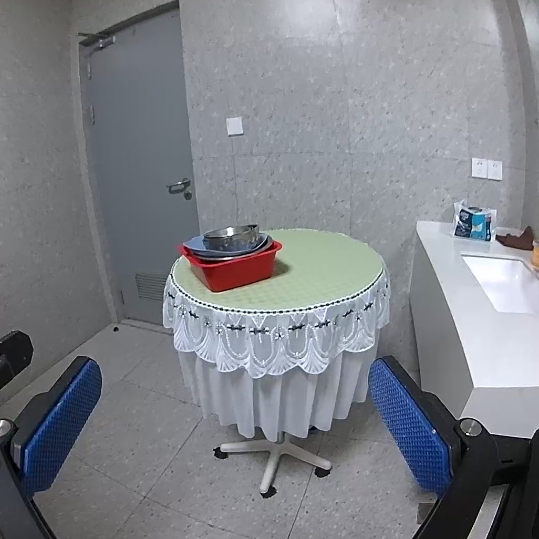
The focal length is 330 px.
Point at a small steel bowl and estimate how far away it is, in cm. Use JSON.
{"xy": [244, 243], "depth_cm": 88.1}
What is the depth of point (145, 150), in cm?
192.3
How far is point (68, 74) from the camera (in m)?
1.828
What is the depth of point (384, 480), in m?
1.033
